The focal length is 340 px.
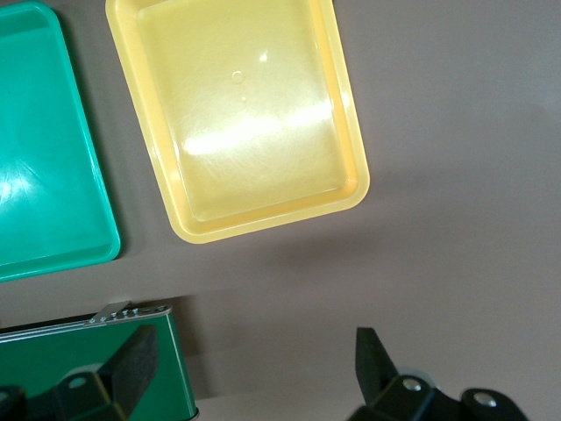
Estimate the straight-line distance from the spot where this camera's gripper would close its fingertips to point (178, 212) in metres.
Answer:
0.316

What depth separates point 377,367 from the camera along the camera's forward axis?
11.6 centimetres

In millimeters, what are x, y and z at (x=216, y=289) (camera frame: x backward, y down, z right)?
(-489, 112, -95)

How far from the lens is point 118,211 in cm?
47.4

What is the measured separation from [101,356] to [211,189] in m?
0.260

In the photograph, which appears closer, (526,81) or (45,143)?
(526,81)

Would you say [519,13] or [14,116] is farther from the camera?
[14,116]

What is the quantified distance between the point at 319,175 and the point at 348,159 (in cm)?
4.4

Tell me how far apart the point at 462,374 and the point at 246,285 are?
1.136ft

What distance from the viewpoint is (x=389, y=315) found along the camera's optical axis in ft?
1.597

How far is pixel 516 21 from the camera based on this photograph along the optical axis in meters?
0.417

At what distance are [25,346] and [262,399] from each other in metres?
0.333

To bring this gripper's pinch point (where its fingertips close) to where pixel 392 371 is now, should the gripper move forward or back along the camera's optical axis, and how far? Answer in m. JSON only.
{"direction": "back", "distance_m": 0.048}

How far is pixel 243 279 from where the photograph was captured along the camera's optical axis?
0.485 m

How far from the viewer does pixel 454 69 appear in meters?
0.428

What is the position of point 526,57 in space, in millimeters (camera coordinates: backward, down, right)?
(-423, -195, 307)

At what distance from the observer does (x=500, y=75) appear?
428mm

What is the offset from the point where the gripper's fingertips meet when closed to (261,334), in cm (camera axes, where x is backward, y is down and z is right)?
(-33.5, 12.1, -2.0)

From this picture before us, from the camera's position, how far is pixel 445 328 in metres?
0.488

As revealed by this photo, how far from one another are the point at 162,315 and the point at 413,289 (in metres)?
0.342

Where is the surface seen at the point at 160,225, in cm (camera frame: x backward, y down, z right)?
(-47.6, 1.9, -17.1)

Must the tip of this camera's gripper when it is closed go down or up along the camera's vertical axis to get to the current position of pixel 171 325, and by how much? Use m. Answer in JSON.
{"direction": "down", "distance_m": 0.086}

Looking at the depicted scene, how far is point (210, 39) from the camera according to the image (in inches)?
16.95

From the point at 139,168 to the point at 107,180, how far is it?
0.163ft
